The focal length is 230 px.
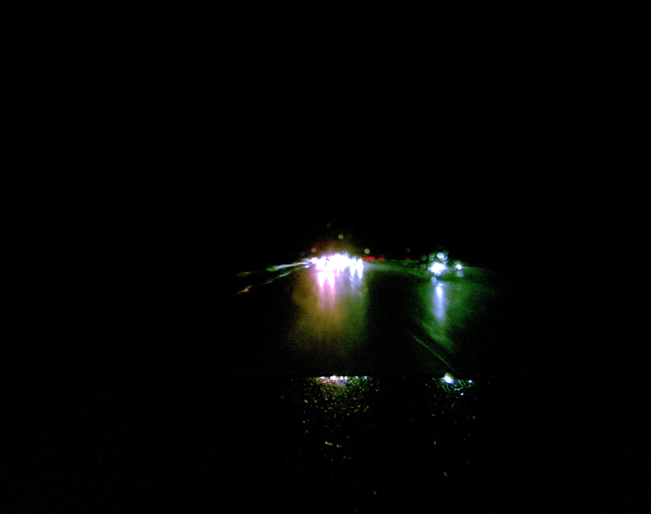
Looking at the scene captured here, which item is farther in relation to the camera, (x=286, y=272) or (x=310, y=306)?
(x=286, y=272)

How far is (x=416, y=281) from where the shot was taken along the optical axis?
14292mm

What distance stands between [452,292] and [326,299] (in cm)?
550

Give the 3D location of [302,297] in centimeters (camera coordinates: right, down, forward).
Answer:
(-105, 161, 983)

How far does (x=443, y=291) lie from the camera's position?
1015cm

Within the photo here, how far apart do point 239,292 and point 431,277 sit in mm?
12924

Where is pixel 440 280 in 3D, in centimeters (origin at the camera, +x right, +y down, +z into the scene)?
(719, 130, 1443)

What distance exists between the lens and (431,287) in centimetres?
1131

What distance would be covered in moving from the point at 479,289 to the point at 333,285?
7.17 meters

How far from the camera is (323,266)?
27714 millimetres

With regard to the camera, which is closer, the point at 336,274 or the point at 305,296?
the point at 305,296

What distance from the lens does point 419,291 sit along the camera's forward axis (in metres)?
10.5

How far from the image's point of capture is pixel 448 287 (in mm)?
11272

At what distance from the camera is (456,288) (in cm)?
1085

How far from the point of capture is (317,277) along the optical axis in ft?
61.6

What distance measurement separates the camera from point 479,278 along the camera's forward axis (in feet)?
47.8

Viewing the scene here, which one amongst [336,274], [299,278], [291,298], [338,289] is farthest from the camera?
[336,274]

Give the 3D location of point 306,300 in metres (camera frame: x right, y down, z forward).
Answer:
(-0.80, 1.61, 8.95)

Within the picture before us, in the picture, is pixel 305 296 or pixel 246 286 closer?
pixel 305 296

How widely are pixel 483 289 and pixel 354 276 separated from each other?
31.0 feet

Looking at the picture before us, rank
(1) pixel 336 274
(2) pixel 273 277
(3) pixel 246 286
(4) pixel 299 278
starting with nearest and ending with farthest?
(3) pixel 246 286 → (4) pixel 299 278 → (2) pixel 273 277 → (1) pixel 336 274

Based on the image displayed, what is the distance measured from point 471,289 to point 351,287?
557 centimetres

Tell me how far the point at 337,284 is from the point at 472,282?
24.9 feet
